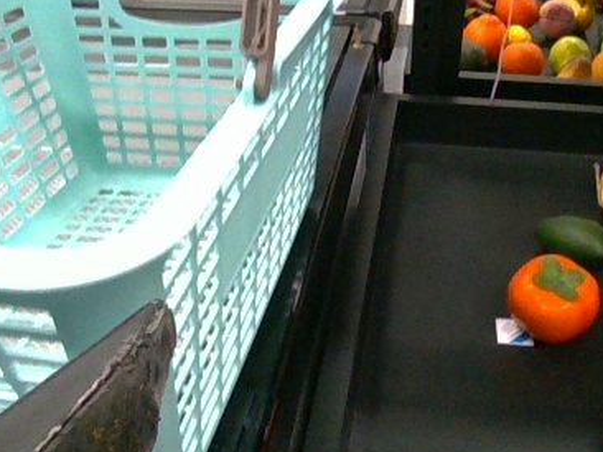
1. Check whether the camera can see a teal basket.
yep
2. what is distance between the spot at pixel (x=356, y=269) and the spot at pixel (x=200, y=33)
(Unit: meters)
In the real scene, the spot at pixel (x=356, y=269) and the spot at pixel (x=200, y=33) are separated by 0.253 m, point to point.
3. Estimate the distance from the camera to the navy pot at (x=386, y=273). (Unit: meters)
No navy pot in view, so I can't say.
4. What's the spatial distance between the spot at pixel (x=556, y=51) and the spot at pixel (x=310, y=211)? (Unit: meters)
The distance separating the spot at pixel (x=556, y=51) and the spot at pixel (x=310, y=211) is roughly 0.851 m.
